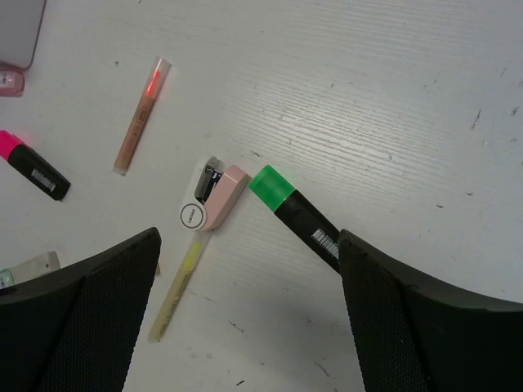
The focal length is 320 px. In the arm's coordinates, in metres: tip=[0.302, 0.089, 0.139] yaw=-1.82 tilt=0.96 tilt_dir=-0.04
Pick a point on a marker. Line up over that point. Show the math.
Marker: at (280, 196)
Going straight down, the gripper lands at: (293, 227)
Error right in the image: about -0.010 m
Error up in the image: about 0.025 m
Image right, in the arm's axes = (cos(yaw), sin(yaw)) = (cos(-1.82), sin(-1.82)) = (-0.247, -0.969)
Image up, in the arm's axes = (-sin(yaw), cos(yaw)) = (0.969, -0.247)
Move = error right * image right + error up * image up = -0.010 * (-0.247, -0.969) + 0.025 * (0.969, -0.247) = (0.027, 0.004) m
New position = tip + move = (0.302, 0.089) + (0.027, 0.004) = (0.329, 0.093) m
Distance to move = sqrt(0.027^2 + 0.004^2) = 0.027 m
Lined up before the move (within 0.02 m)? 0.027 >= 0.02, so no
